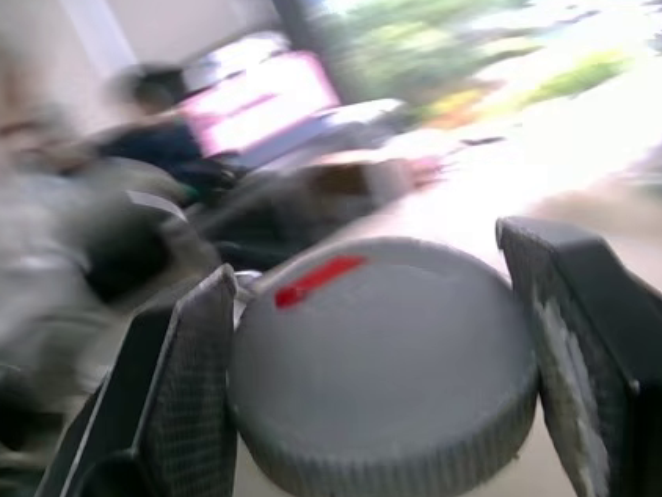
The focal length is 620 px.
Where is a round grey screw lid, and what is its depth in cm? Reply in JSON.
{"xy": [381, 369], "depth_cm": 8.4}
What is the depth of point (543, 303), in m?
0.080
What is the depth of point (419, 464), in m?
0.074
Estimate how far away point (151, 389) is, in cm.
6.7
